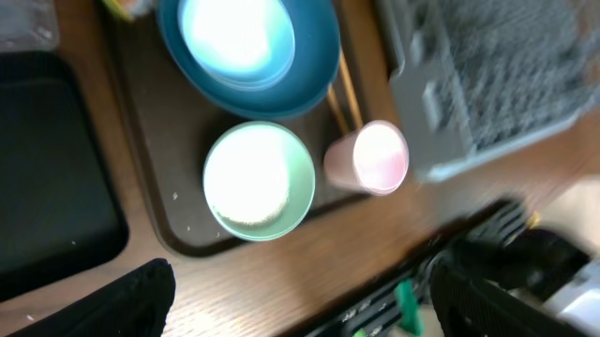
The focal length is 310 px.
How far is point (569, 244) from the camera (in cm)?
36.5
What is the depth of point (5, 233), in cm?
25.4
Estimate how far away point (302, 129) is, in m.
0.391
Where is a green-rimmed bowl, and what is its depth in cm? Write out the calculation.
Pixel: (260, 180)
Edges: (258, 121), (258, 241)
Span in the image = 241 − 121 = 120 px
True span ≈ 12.6 cm
Depth = focal length × true span / span in the image = 310 × 12.6 / 120 = 32.5 cm
